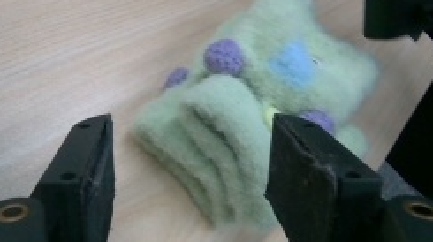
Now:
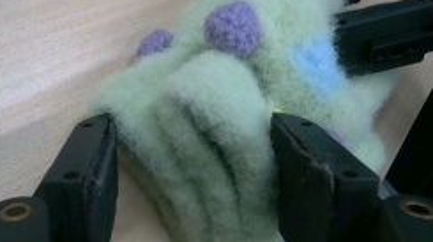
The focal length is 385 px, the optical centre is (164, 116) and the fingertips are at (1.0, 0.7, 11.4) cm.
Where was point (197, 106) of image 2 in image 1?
[199, 107]
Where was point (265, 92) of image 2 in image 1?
[259, 96]
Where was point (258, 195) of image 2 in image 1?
[256, 167]
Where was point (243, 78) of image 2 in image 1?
[238, 88]
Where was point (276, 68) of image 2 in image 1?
[260, 76]
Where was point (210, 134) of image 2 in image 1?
[214, 125]
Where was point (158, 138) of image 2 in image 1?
[181, 139]
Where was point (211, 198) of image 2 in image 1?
[224, 170]
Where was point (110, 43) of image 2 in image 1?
[146, 78]
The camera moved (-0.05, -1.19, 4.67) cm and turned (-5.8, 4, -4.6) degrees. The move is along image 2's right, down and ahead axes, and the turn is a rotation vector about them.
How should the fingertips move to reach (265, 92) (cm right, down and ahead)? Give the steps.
In image 1: (259, 96)
Lens distortion: small
Without the rotation = (259, 96) rotated by (5.8, -4, 4.6) degrees = (235, 64)
Parallax in x = 235 - 265 = -30 px
Pixels from centre = 235 - 164 = 71 px
Depth = (focal length * move right - pixels from centre * move ahead) / parallax = (385 * (-0.05) - 71 * 4.67) / (-30) = (-19.25 - 331.57) / (-30) = -350.82 / (-30) = 11.7 cm
Right of the camera = (x - centre x) * depth / focal length = (265 - 164) * 11.7 / 385 = 3.1 cm
Down from the camera = (y - centre y) * depth / focal length = (92 - 116) * 11.7 / 385 = -0.7 cm
From the fingertips = (right, down, depth) - fingertips = (3.1, -0.7, 11.7) - (1.0, 0.7, 11.4) = (2.1, -1.4, 0.3) cm
Would the fingertips close on that exact spot? maybe
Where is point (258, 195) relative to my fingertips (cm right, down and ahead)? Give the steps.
In image 1: (256, 167)
Lens distortion: small
Without the rotation = (256, 167) rotated by (5.8, -4, 4.6) degrees = (225, 133)
Parallax in y = 133 - 195 = -62 px
Pixels from centre = 133 - 116 = 17 px
Depth = (focal length * move down - pixels from centre * move ahead) / parallax = (385 * (-1.19) - 17 * 4.67) / (-62) = (-458.15 - 79.39) / (-62) = -537.54 / (-62) = 8.7 cm
Right of the camera = (x - centre x) * depth / focal length = (258 - 164) * 8.7 / 385 = 2.1 cm
Down from the camera = (y - centre y) * depth / focal length = (195 - 116) * 8.7 / 385 = 1.8 cm
From the fingertips = (right, down, depth) - fingertips = (2.1, 1.8, 8.7) - (1.0, 0.7, 11.4) = (1.1, 1.1, -2.7) cm
Would the fingertips close on that exact spot? maybe
